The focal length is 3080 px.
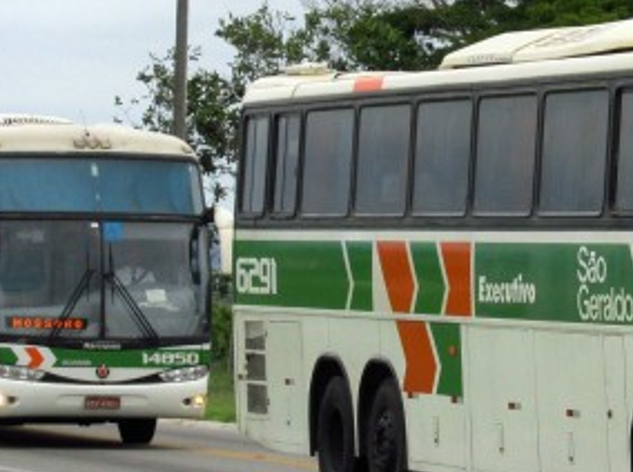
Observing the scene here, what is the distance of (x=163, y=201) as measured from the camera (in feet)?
113

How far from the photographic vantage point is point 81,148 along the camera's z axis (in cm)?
3441

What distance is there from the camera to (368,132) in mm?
24485

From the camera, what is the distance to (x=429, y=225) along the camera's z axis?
23175mm

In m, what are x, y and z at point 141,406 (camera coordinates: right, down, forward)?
(-1.93, 1.88, 34.19)

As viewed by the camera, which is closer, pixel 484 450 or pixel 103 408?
pixel 484 450

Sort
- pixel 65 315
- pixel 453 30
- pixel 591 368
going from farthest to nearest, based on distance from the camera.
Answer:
1. pixel 453 30
2. pixel 65 315
3. pixel 591 368

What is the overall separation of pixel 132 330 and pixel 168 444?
2.41 meters

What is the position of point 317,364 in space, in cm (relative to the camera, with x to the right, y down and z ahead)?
(1, 106, 2540)

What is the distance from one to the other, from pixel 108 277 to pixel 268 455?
2.72 metres

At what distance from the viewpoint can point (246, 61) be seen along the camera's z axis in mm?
57094

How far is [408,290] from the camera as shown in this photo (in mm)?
23532

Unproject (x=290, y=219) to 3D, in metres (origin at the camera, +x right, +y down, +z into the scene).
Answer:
(-0.22, -0.14, 25.93)

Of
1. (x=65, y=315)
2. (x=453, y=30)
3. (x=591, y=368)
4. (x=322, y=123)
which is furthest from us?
(x=453, y=30)

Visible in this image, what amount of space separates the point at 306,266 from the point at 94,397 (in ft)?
29.8

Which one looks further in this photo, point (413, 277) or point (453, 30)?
point (453, 30)

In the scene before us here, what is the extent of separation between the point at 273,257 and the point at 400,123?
283 cm

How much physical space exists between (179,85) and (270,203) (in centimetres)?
1560

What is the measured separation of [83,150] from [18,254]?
4.47 ft

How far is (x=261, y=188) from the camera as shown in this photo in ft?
87.6

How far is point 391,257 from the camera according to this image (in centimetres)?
2382

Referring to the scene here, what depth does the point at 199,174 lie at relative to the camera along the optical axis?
3475 centimetres

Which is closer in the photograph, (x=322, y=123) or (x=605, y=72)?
(x=605, y=72)
